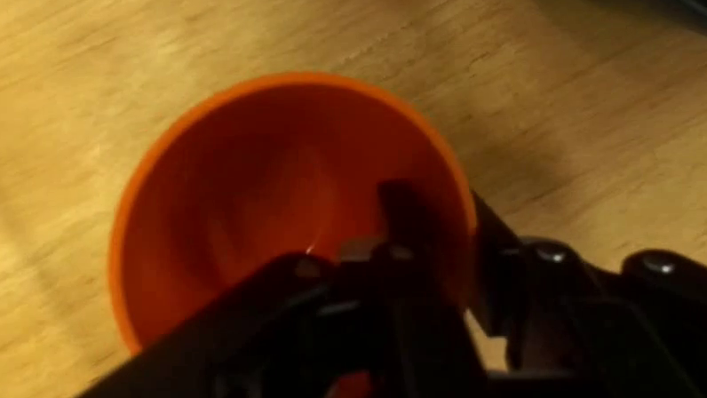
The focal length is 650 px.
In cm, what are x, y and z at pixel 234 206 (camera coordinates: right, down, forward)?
(-3.9, 0.2, 21.3)

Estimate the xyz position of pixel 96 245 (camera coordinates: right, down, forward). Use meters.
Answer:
(-0.088, 0.016, 0.220)

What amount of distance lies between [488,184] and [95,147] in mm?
133

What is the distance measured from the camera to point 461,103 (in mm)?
217

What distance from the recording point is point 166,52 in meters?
0.212

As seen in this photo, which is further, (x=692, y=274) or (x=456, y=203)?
(x=456, y=203)

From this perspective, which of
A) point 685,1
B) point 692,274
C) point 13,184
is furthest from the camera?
point 13,184

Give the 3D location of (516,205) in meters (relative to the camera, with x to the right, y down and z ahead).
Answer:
(0.054, 0.002, 0.222)

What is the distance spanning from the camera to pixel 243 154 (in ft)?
0.686

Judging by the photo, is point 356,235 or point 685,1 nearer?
point 685,1

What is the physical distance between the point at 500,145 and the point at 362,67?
53mm

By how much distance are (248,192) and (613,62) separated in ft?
0.416

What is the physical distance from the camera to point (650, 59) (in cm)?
21.7

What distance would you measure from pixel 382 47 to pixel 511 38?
42mm

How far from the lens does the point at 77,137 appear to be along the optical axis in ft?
0.705

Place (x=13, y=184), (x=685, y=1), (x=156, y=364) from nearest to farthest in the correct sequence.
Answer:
(x=156, y=364), (x=685, y=1), (x=13, y=184)

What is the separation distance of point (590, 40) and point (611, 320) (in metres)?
0.138

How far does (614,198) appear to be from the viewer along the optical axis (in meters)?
0.222

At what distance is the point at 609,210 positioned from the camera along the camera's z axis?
0.731 feet

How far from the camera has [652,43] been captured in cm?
21.6

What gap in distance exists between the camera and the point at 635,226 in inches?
8.81

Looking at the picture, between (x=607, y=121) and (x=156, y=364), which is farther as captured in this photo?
(x=607, y=121)

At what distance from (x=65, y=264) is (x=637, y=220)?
7.63 inches
